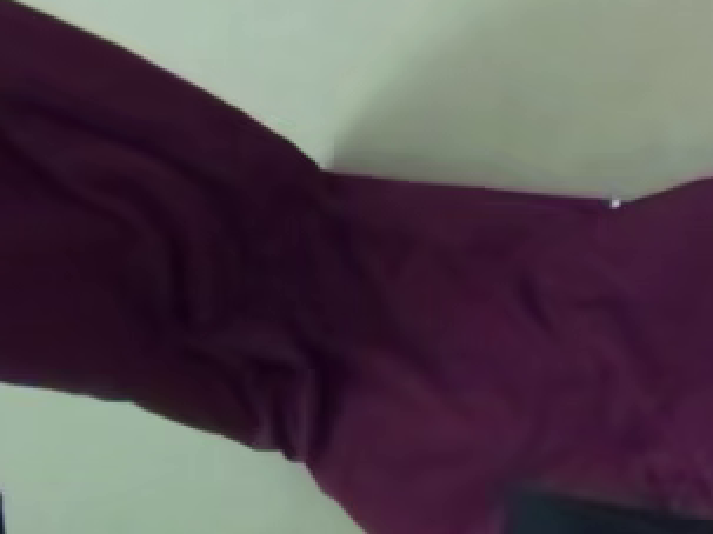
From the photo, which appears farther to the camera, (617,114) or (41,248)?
(617,114)

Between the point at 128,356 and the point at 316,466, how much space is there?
0.106 metres

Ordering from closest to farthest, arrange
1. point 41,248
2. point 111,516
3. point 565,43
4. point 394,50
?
point 41,248
point 565,43
point 394,50
point 111,516

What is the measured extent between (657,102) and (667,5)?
4.1cm

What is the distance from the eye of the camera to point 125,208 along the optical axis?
0.276 m

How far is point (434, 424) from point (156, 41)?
323mm

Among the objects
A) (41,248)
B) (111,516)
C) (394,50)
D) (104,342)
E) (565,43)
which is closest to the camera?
(41,248)

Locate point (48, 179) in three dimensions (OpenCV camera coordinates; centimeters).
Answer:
(-10.2, -3.0, 25.5)

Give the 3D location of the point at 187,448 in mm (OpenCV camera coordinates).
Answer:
(-92, 99, 427)

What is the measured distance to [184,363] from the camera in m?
0.315

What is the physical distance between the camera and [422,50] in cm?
37.0

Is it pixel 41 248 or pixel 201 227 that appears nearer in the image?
pixel 41 248

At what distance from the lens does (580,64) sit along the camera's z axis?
12.55 inches

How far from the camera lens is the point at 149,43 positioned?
0.508 meters

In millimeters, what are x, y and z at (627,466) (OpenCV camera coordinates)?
(96, 69, 267)

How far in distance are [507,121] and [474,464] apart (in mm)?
143

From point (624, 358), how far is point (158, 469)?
27.7 cm

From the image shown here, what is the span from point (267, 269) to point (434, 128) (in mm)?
98

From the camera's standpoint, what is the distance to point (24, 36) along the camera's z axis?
23.2 centimetres

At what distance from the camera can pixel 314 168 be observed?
36.8cm

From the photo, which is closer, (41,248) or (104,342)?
(41,248)

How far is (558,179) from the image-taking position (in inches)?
12.54

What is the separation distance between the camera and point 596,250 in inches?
11.54
